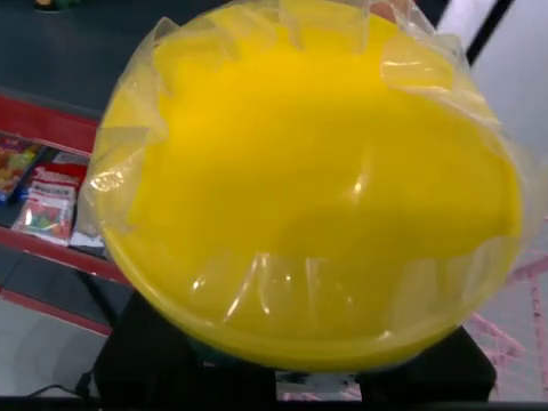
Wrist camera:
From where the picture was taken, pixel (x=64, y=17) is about 17.6 in away.
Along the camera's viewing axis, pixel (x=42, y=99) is 14.2 in out.
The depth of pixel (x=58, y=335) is 41.8 in.
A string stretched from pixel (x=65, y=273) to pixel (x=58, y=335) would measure 7.2 in.
